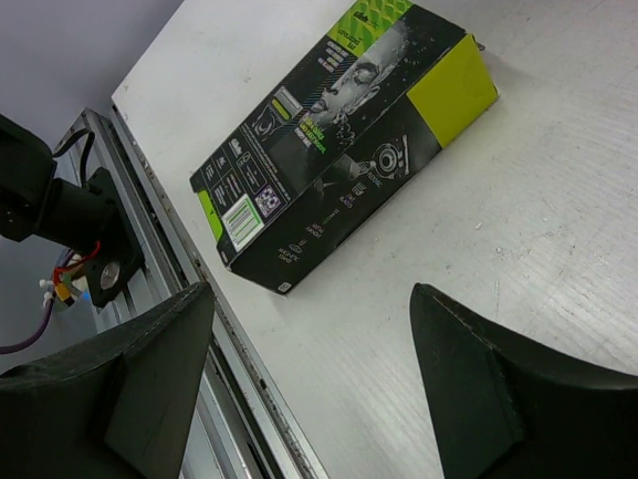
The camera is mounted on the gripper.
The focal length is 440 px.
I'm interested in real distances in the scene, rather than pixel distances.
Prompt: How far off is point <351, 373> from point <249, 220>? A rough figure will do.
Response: 103mm

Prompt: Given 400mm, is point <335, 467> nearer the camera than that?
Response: Yes

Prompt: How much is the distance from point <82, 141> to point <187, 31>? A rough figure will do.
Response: 218mm

